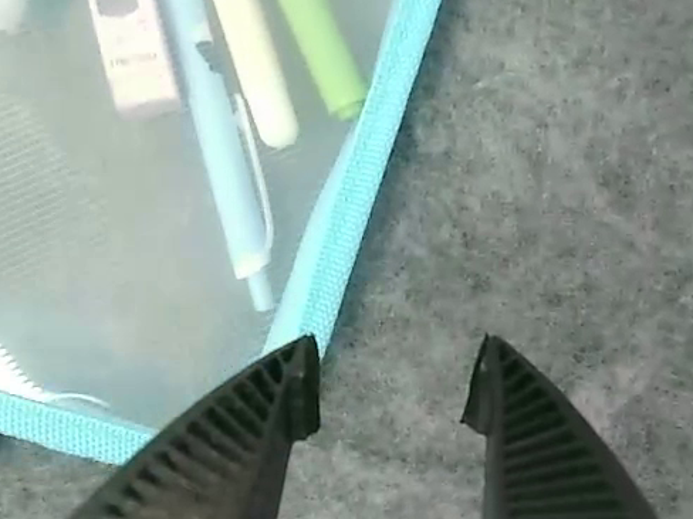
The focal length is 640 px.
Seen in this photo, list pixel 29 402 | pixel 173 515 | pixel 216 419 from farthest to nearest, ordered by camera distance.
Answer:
pixel 29 402 → pixel 216 419 → pixel 173 515

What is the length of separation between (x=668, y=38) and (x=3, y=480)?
9.10 inches

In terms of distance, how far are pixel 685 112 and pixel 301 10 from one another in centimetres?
11.8

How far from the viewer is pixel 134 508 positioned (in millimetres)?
87

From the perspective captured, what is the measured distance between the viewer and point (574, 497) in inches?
3.46

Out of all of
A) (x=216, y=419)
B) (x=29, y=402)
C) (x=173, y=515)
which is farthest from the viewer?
(x=29, y=402)

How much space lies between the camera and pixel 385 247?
0.612ft

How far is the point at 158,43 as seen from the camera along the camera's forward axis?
18.8 centimetres

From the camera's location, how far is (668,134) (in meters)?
0.19

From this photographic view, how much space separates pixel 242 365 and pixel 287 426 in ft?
0.24

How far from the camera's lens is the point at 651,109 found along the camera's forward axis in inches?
7.42

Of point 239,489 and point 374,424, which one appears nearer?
point 239,489

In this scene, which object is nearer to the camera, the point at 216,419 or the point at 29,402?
the point at 216,419

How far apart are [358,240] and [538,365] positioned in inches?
2.56

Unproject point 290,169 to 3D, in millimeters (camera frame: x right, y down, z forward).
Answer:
(-16, -26, 187)

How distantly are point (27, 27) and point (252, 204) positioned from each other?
0.263ft

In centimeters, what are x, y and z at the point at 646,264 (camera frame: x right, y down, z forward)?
(8.9, 0.1, 18.7)

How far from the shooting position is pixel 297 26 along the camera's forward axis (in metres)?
0.19

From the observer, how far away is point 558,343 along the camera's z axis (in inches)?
7.35

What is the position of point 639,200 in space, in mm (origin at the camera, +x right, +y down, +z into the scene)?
(87, -18, 188)

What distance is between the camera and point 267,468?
101 millimetres

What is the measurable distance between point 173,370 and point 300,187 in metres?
0.06

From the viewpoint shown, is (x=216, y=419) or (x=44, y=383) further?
(x=44, y=383)
